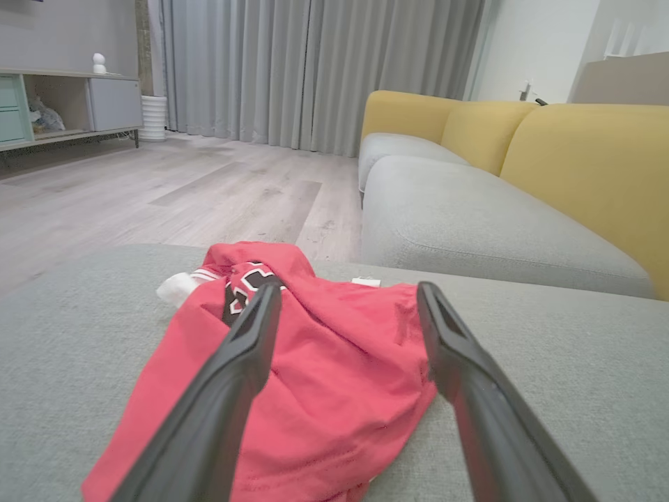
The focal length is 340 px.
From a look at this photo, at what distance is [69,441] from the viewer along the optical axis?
180 millimetres

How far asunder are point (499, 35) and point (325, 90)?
1.597m

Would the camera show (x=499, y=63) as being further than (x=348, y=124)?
No

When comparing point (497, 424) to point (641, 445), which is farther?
point (641, 445)

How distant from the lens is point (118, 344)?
10.01 inches

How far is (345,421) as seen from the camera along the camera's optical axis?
168mm

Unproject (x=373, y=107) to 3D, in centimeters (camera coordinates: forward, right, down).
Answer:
(289.1, 32.7, -120.5)

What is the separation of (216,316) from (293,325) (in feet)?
0.184

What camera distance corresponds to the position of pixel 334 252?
136.9cm

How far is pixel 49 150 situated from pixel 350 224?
6.893ft

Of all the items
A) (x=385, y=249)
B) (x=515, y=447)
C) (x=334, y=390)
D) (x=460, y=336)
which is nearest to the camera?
(x=515, y=447)

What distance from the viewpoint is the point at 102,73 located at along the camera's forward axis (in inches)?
95.41

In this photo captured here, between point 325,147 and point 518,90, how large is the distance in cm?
194.7

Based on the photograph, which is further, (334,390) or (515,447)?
(334,390)

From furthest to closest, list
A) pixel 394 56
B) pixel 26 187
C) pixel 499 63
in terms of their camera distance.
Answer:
pixel 394 56, pixel 499 63, pixel 26 187

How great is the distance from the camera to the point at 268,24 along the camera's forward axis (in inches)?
128.11

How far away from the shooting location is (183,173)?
86.04 inches

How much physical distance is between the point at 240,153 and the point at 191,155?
448 mm

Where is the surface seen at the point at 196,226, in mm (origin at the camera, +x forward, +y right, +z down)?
(1436, -572, -101)

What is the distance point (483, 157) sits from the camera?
69.31 inches

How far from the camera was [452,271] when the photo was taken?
2.114 feet

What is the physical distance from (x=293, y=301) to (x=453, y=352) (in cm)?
16.5

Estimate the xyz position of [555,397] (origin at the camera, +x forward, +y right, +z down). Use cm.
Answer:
(23.5, 16.2, 10.8)
